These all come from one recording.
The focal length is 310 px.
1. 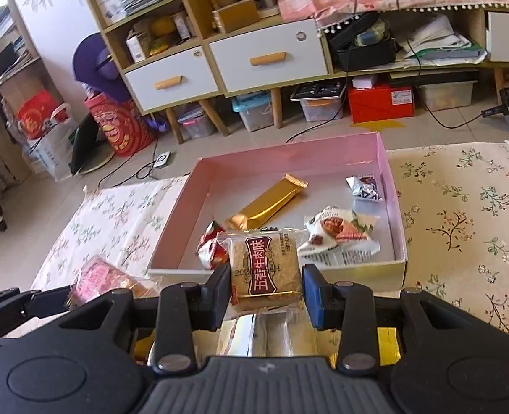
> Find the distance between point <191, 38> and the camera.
~1021 millimeters
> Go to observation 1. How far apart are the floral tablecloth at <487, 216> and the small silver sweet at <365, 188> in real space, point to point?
~145 millimeters
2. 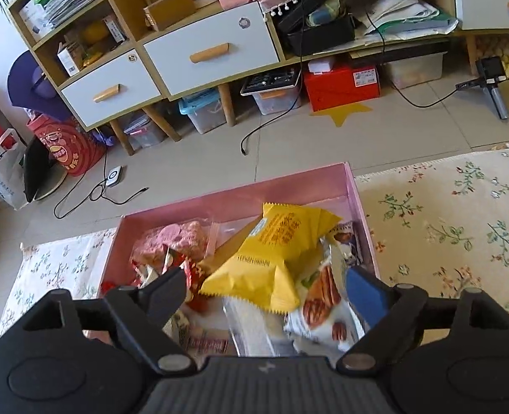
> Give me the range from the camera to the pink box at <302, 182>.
~289 millimeters
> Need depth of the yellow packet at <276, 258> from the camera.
~203 millimeters
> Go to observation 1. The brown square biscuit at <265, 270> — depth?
~135 millimeters
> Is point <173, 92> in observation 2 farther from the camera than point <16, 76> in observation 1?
no
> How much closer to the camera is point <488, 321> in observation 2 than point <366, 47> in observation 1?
749 millimeters
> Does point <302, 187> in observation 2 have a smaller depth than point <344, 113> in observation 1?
yes
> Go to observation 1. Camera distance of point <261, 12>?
~907 millimeters
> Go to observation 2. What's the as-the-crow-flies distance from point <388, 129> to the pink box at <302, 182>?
~625 millimeters
